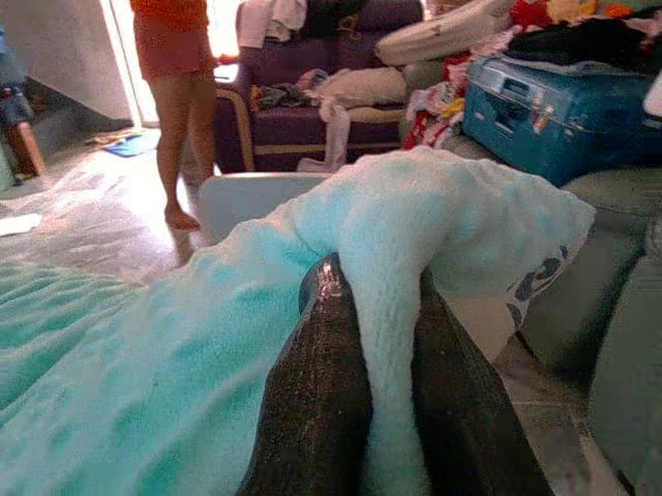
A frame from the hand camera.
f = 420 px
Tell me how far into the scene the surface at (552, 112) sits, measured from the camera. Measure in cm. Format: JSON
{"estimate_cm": 100.0}
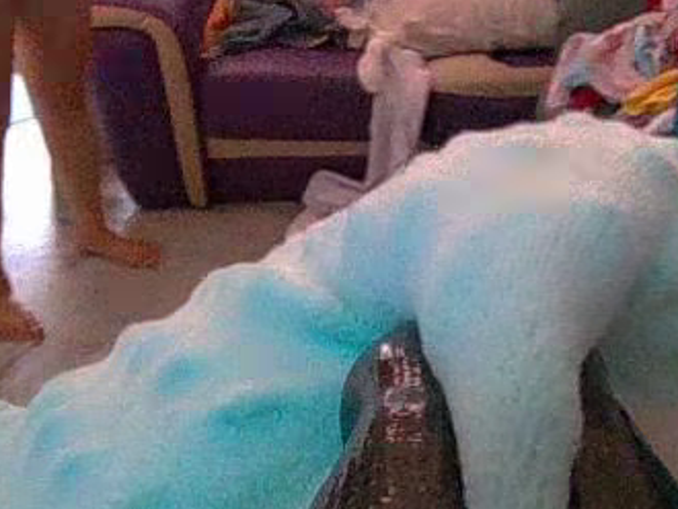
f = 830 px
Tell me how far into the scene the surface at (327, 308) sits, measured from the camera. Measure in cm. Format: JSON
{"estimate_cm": 11.9}
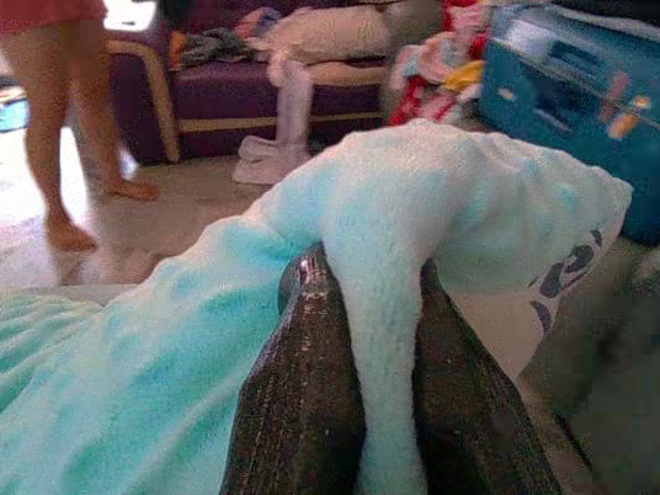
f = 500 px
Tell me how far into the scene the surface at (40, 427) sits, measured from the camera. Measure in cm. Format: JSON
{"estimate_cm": 11.0}
